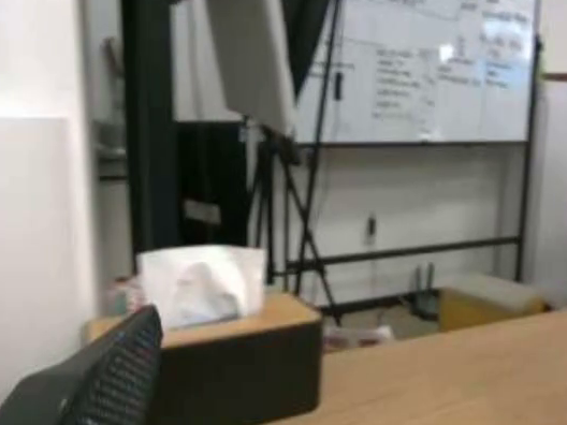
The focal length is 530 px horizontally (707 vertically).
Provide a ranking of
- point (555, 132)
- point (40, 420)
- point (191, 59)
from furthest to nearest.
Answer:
point (555, 132)
point (191, 59)
point (40, 420)

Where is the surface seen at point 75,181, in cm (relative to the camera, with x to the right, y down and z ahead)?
(-19.5, -2.1, 51.4)

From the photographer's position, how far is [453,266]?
10.183 ft

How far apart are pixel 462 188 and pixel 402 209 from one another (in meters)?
0.427

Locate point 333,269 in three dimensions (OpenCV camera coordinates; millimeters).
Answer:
(273, 237, 2823)

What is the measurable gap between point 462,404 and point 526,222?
2.755 meters

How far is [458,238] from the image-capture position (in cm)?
310.8

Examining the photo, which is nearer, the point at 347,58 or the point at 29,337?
the point at 29,337

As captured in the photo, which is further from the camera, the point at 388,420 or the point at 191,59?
the point at 191,59

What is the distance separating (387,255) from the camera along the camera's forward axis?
2922mm

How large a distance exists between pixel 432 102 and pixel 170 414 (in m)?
2.375

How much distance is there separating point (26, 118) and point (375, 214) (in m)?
2.485

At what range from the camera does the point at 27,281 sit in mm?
489

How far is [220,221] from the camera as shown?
2.382m

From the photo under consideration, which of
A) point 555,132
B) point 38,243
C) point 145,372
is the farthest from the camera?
point 555,132

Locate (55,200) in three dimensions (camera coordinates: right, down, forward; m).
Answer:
(-0.205, -0.007, 0.493)

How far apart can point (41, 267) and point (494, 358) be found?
540mm

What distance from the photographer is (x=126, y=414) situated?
104 mm

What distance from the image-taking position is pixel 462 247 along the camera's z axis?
3101 millimetres

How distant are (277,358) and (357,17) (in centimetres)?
207.7

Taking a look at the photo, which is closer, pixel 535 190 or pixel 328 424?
pixel 328 424

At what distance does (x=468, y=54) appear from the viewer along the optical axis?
8.734 ft

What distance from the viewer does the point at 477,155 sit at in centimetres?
304.6
